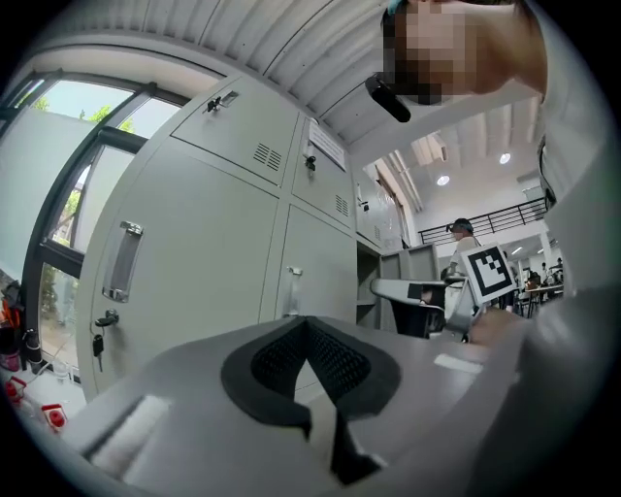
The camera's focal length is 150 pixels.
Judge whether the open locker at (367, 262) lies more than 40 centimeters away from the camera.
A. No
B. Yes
B. Yes
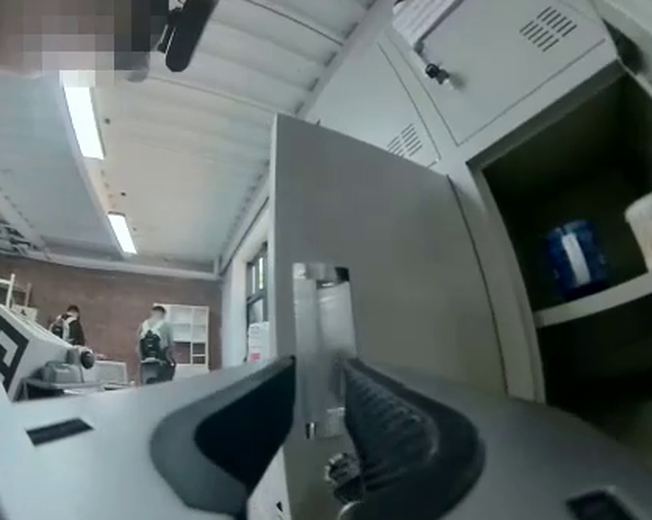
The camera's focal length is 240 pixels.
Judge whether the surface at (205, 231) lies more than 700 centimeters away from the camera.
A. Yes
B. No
B. No
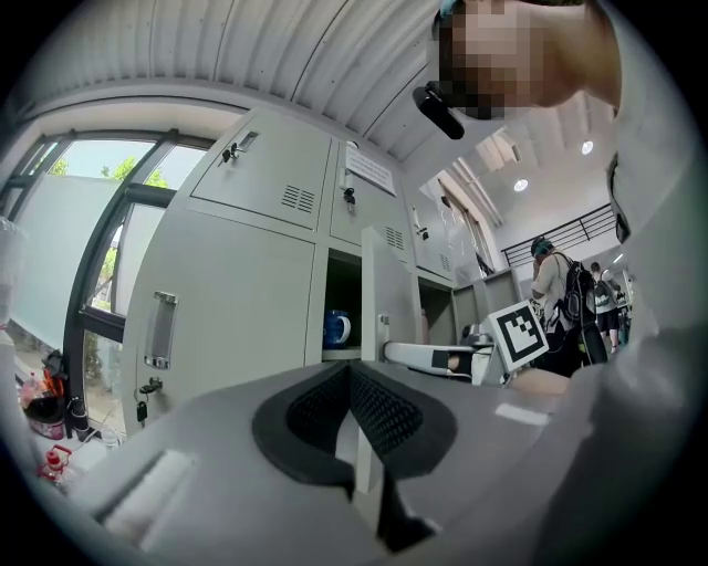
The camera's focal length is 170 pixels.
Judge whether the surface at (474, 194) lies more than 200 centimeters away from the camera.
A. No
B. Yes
B. Yes
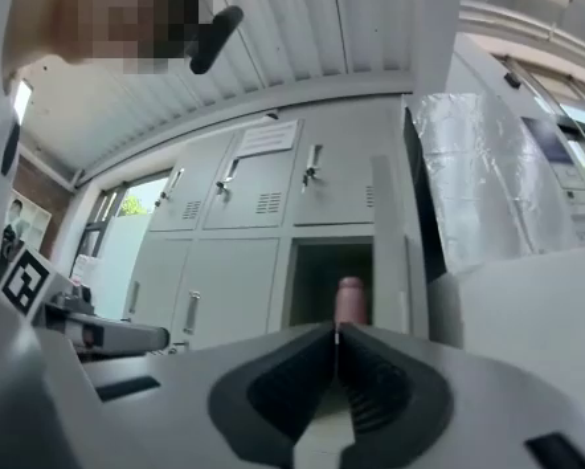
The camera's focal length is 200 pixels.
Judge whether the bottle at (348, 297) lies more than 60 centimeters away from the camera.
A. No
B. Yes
A. No
